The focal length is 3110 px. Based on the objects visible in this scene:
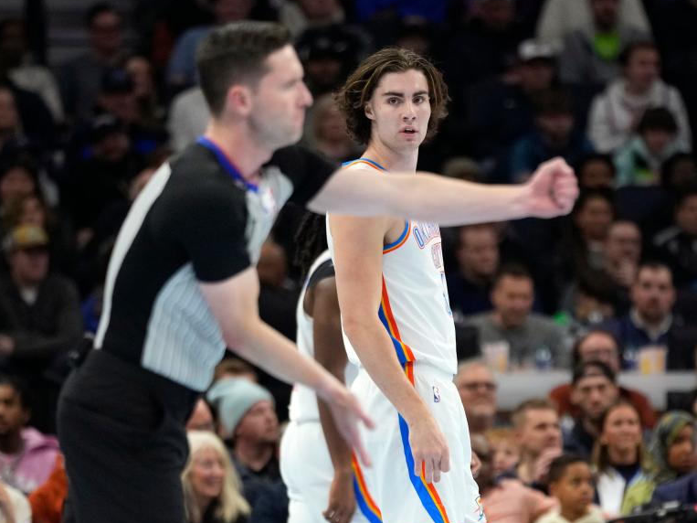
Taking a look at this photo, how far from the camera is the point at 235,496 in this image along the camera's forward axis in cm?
1634

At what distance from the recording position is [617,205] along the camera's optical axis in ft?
81.2

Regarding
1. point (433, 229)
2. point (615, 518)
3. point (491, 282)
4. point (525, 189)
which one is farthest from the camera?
point (491, 282)

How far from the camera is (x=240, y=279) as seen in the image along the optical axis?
7.73 m

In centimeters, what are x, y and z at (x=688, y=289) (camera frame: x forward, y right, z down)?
(2331, 254, 21)

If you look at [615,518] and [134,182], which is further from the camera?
[134,182]

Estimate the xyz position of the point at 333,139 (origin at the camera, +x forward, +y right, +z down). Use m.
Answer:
(22.72, -0.11, -0.89)

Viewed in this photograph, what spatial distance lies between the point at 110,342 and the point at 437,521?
6.74ft

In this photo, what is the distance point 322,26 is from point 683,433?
9375 millimetres

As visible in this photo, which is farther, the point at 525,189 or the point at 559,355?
the point at 559,355

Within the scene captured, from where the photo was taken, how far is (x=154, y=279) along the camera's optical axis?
794 centimetres

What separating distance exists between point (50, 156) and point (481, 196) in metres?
16.6

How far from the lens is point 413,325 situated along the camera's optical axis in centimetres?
1009

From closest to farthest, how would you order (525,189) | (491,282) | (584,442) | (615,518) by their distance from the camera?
(525,189) → (615,518) → (584,442) → (491,282)

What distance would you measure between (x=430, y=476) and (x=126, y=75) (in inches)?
611

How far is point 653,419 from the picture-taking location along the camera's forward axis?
19.3 meters

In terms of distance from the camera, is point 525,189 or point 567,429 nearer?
point 525,189

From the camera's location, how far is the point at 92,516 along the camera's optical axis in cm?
815

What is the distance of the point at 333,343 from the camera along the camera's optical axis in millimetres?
10657

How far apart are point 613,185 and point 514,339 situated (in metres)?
4.50

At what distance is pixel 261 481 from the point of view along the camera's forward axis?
17.0 metres

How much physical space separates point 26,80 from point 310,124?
3.39m

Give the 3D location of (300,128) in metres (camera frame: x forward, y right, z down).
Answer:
(8.16, -0.12, -0.35)
